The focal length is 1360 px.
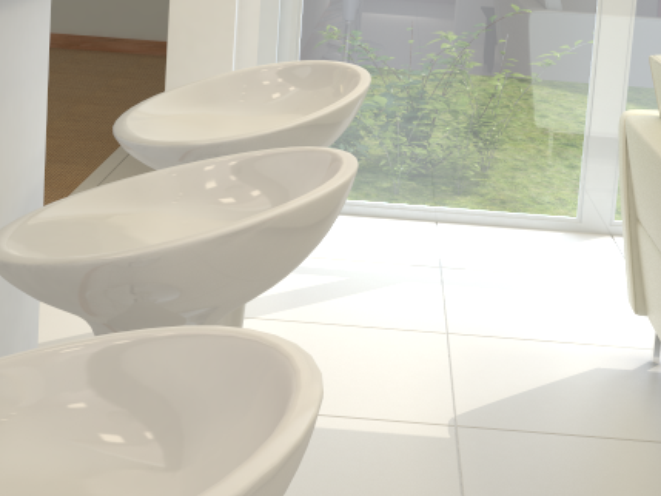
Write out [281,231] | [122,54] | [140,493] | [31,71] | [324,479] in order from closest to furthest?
[140,493] → [281,231] → [31,71] → [324,479] → [122,54]

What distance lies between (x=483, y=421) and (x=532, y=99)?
6.86 feet

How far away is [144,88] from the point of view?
8.08 m

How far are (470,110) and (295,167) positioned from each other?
364 cm

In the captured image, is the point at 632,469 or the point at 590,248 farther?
the point at 590,248

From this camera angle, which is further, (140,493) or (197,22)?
(197,22)

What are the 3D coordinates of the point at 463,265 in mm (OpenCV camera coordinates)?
(473, 60, 4899)

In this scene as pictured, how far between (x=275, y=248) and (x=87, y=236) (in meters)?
0.31

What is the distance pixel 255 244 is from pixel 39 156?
1.07 meters

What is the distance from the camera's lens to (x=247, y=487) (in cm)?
83

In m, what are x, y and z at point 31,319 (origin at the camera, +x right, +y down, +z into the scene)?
(-0.54, 0.13, 2.53)

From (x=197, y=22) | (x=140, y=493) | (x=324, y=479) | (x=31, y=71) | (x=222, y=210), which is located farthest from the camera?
(x=197, y=22)

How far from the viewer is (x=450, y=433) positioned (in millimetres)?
3467

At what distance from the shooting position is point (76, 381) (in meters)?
1.16

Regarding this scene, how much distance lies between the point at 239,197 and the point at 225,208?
24mm

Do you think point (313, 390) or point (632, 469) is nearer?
point (313, 390)

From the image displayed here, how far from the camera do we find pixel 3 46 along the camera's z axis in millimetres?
2156

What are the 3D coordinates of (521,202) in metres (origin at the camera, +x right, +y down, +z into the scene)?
(0.76, -0.18, 5.45)

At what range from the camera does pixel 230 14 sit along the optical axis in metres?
5.15

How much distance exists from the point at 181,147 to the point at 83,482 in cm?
117

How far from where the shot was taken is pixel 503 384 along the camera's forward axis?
3.81 m

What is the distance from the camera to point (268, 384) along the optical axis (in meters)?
1.03

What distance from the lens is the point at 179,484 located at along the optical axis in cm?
103
